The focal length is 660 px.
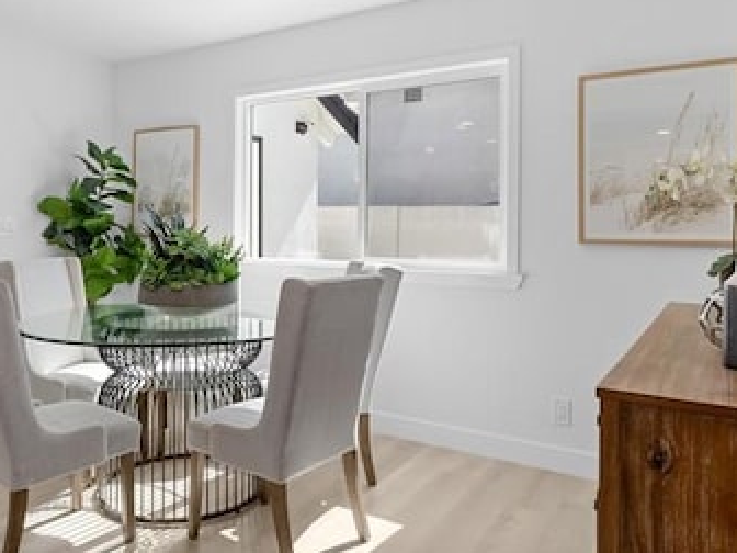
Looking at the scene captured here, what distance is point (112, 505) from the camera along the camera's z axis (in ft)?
8.74

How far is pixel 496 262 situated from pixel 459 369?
23.2 inches

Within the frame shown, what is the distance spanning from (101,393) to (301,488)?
3.22 feet

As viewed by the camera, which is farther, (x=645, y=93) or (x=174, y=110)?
(x=174, y=110)

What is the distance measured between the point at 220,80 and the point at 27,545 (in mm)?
2966

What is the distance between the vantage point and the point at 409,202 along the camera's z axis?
375 centimetres

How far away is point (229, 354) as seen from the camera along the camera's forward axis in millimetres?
2890

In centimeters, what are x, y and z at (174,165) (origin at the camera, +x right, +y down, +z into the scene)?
(-136, -78, 442)

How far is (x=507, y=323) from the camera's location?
3.37 m

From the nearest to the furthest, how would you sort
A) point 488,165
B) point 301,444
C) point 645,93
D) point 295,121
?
point 301,444, point 645,93, point 488,165, point 295,121

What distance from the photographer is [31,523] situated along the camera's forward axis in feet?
8.22

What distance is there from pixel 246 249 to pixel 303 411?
2304mm

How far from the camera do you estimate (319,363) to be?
6.94 feet

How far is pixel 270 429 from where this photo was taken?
2.11 metres

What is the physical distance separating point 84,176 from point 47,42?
0.95m

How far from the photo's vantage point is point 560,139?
3179mm

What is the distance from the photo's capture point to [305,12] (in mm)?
3630

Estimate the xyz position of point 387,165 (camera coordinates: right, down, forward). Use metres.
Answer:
(0.10, -0.65, 3.81)

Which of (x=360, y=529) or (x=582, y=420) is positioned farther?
(x=582, y=420)

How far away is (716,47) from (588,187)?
2.46 ft

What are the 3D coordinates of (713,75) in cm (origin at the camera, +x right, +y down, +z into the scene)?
(142, -84, 285)

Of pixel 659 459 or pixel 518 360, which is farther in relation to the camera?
pixel 518 360

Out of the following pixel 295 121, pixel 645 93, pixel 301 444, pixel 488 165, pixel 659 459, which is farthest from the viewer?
pixel 295 121
